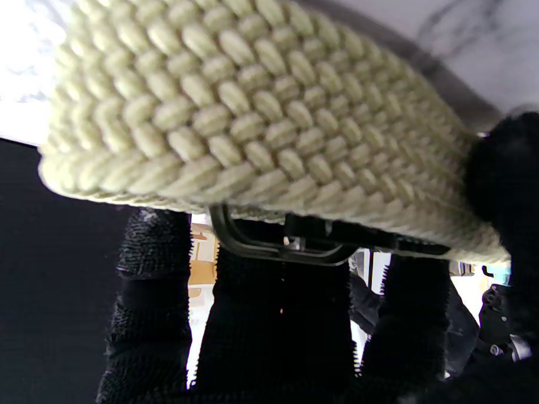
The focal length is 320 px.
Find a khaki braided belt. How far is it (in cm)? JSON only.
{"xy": [231, 102], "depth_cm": 5.1}
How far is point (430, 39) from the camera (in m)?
0.06
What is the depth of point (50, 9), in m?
0.06
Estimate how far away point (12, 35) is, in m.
0.07
